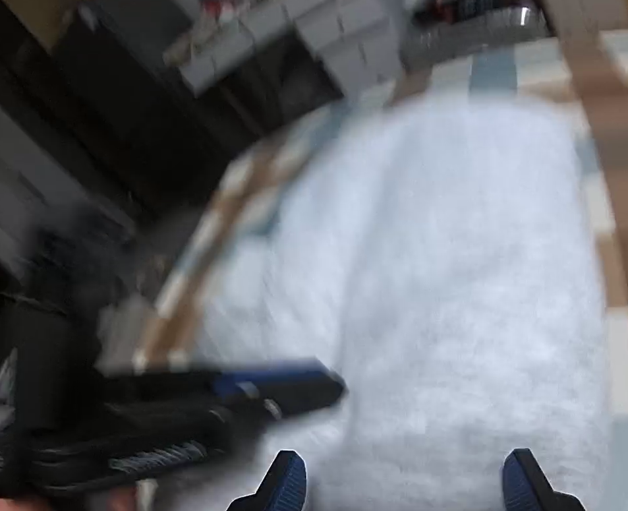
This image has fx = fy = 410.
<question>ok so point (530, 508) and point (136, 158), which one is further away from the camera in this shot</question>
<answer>Point (136, 158)</answer>
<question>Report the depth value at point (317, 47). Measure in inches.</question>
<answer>55.8 in</answer>
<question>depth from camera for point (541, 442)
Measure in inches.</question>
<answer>4.8 in</answer>
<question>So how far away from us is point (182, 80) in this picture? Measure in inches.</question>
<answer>65.9 in</answer>
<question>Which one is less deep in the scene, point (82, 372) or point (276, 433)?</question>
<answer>Point (82, 372)</answer>
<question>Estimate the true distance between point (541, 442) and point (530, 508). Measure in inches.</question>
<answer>2.1 in</answer>
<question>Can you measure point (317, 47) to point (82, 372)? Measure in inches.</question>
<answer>59.8 in</answer>
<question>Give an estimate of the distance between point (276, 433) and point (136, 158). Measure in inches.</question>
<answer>84.6 in</answer>
